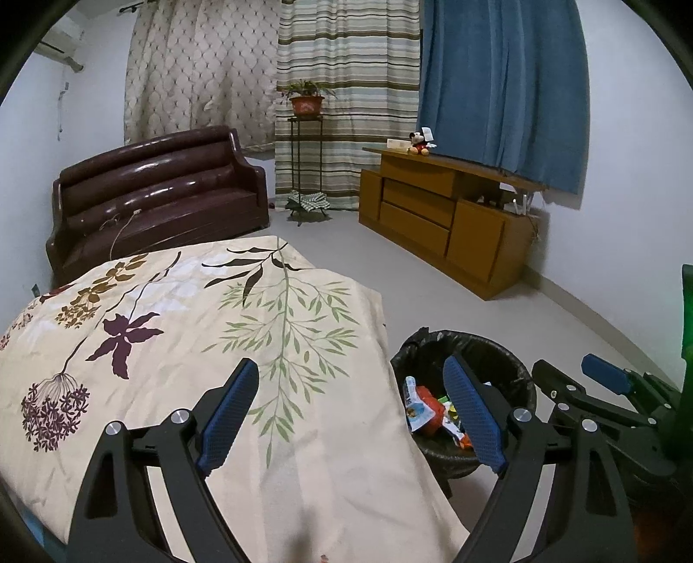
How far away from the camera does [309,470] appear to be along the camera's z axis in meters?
0.164

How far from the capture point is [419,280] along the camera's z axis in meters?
1.541

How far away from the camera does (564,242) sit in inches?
49.85

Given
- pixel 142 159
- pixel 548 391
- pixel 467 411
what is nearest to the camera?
pixel 467 411

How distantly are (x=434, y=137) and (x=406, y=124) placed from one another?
1.241 feet

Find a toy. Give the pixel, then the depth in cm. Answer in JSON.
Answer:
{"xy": [419, 143], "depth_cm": 161.9}

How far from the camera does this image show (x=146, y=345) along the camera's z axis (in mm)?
248

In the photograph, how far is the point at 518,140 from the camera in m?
1.249

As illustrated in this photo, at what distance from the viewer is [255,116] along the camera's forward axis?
2.110m

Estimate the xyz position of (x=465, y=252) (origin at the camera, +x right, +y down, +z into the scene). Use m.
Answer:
(0.651, -0.219, 1.404)

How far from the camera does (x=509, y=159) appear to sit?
1.390m

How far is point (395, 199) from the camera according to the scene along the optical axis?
180.2 centimetres

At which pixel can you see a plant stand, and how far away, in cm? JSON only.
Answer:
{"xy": [306, 169], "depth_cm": 227.1}

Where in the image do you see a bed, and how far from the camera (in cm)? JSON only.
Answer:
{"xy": [182, 347], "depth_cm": 25.6}

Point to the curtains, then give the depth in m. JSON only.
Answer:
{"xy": [347, 78], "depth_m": 1.865}

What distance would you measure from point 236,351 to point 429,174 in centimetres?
150.0

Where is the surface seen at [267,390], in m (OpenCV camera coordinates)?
(-0.076, 0.091, 0.225)

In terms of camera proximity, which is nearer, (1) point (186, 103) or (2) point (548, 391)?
(2) point (548, 391)

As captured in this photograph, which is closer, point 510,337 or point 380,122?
point 510,337

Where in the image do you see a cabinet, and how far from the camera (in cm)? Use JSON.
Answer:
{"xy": [451, 217], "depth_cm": 142.4}

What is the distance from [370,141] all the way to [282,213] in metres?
1.113

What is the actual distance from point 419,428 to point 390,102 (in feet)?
8.152

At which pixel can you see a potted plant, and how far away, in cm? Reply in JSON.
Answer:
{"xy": [306, 98], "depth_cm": 171.1}
